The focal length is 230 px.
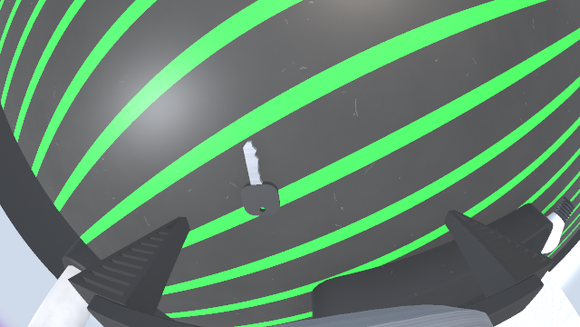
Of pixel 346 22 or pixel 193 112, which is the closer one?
pixel 346 22

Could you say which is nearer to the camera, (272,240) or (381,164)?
(381,164)

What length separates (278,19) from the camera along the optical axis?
0.10m

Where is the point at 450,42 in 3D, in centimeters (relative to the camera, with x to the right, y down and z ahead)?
(9.8, -7.4, 10.4)

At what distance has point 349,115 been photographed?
0.417 ft

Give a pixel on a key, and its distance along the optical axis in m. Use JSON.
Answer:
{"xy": [257, 188], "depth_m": 0.144}

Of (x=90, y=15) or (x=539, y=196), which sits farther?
(x=539, y=196)

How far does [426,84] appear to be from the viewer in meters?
0.12

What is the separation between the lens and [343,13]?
102mm

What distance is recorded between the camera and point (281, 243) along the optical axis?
6.68 inches

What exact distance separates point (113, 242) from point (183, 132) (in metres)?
0.16

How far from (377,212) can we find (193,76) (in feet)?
0.49

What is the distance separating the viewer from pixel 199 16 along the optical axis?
0.337 feet

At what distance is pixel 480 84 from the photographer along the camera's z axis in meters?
0.11

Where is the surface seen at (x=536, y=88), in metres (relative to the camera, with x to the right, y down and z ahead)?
(0.209, -0.063, 0.107)

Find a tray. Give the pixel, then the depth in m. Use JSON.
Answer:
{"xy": [424, 273], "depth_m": 0.157}

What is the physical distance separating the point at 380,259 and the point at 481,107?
147 millimetres

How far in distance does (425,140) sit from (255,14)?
0.13 meters

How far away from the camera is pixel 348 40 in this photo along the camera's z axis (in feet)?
0.36
